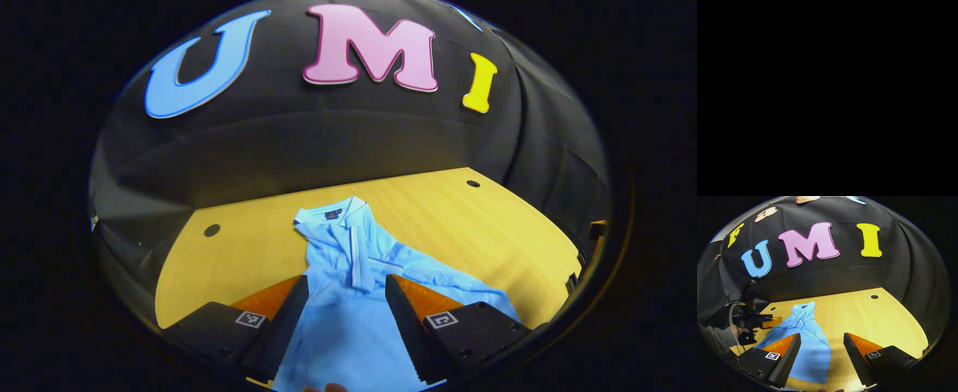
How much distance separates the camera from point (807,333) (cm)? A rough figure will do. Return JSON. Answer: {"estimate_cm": 35}
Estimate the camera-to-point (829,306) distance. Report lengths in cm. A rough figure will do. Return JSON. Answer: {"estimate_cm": 54}
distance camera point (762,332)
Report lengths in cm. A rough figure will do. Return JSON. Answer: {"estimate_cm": 37}
